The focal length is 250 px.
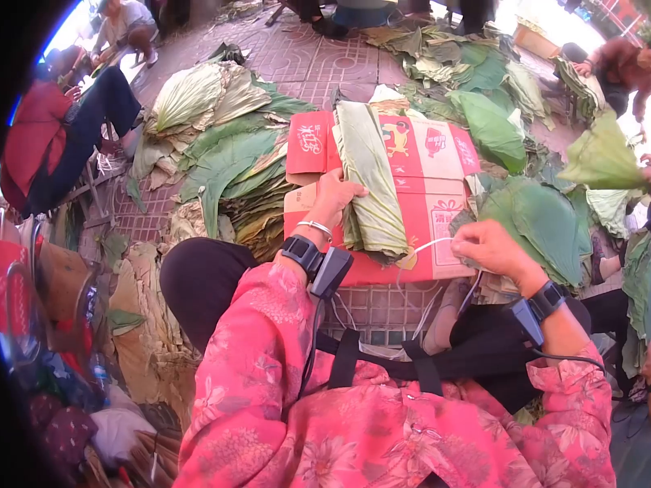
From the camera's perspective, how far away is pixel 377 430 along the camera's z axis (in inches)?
7.33

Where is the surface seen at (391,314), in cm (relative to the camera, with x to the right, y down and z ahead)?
(18.1, 19.5, 65.8)

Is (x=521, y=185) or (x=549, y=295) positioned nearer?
(x=549, y=295)

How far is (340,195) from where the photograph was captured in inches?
14.45

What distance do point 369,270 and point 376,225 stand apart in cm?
9.7

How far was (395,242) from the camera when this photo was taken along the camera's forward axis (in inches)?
16.34

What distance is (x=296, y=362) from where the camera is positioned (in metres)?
0.275

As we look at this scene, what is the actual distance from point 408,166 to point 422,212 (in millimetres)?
105

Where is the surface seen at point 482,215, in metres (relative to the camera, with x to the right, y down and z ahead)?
(0.334, -0.064, 0.458)

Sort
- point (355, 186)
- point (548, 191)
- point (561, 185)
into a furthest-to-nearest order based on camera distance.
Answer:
1. point (561, 185)
2. point (548, 191)
3. point (355, 186)

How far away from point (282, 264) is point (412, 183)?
1.069 ft

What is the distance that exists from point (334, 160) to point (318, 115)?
139 millimetres

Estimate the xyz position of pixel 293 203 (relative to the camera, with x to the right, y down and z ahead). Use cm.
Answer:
(-6.2, -7.9, 47.9)

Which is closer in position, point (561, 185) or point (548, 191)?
point (548, 191)

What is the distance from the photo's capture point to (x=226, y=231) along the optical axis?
60.1 cm

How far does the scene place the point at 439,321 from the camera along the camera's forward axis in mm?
586

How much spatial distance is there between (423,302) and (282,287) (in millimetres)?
498

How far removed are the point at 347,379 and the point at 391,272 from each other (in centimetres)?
22.3

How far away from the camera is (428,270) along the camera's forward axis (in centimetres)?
46.3

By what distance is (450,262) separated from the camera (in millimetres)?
467

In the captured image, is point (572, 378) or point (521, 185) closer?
point (572, 378)

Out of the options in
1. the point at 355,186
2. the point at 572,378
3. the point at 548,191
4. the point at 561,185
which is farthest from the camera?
the point at 561,185

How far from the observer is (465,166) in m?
0.505
